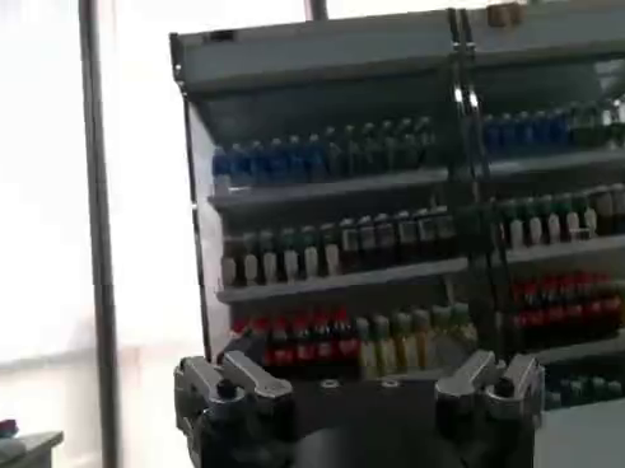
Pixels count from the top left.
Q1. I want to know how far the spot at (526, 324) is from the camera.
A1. 144 cm.

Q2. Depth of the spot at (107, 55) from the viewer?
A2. 223 cm.

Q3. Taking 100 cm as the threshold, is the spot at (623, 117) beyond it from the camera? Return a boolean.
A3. True

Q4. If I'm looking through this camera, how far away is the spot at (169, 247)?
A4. 207 cm.

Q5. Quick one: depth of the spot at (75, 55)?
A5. 223 cm.

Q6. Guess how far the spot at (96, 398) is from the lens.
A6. 197 cm.

